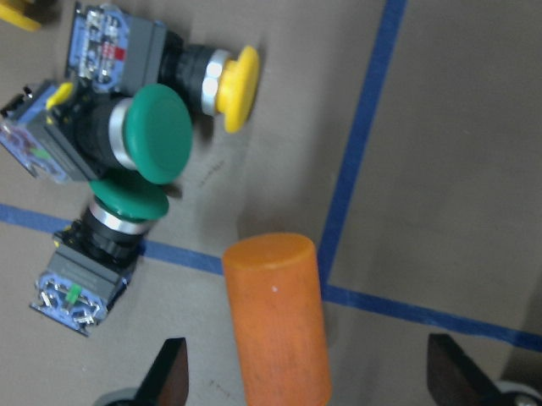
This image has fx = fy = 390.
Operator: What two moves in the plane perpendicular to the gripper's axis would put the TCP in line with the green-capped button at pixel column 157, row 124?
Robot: 5.8 centimeters left, then 8.9 centimeters up.
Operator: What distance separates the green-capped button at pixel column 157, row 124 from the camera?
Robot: 15.3 centimeters.
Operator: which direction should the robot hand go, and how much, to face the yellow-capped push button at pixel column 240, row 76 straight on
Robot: 2.7 centimeters left, then 11.1 centimeters up.
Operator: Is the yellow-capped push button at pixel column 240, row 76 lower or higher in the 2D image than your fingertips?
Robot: Higher.
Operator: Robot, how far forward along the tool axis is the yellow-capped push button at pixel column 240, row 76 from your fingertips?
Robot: 2.0 centimeters.
